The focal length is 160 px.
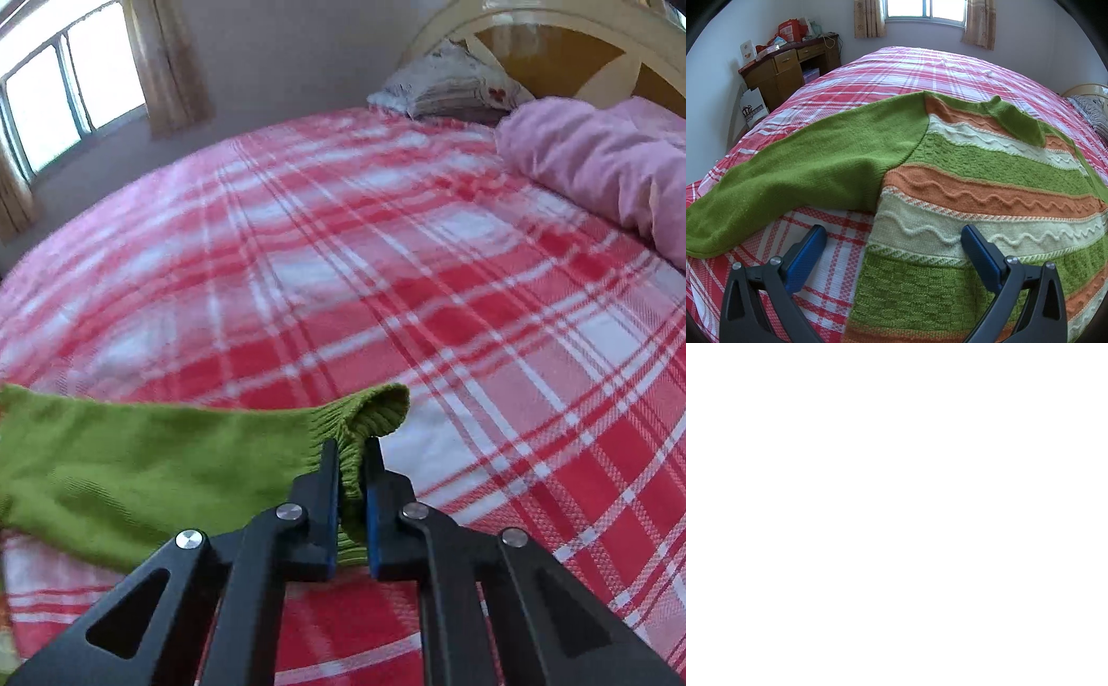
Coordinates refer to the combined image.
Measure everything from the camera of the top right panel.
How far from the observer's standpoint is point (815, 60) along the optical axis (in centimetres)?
135.5

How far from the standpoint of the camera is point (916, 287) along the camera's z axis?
8.1cm

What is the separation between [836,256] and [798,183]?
58mm

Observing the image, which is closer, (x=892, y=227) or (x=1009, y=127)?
(x=892, y=227)

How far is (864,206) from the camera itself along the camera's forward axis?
0.117m

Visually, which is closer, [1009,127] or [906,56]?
[1009,127]

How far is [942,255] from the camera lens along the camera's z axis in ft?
0.300

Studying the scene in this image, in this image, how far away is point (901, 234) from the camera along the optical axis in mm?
96

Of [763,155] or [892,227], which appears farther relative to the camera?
[763,155]

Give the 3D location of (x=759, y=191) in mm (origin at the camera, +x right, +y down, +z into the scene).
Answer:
(-106, 9, 96)

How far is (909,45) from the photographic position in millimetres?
1416

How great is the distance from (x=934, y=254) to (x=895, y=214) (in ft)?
0.118

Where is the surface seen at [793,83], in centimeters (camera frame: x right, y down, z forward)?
(-89.2, -87.6, 106.3)

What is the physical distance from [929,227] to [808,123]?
20.1 cm

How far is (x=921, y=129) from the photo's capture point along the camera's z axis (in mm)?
172

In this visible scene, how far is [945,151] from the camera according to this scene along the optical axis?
0.150 metres

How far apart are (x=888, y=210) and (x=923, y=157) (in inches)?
2.50

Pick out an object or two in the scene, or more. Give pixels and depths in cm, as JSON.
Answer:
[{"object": "striped sweater", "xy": [989, 185], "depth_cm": 12.7}]
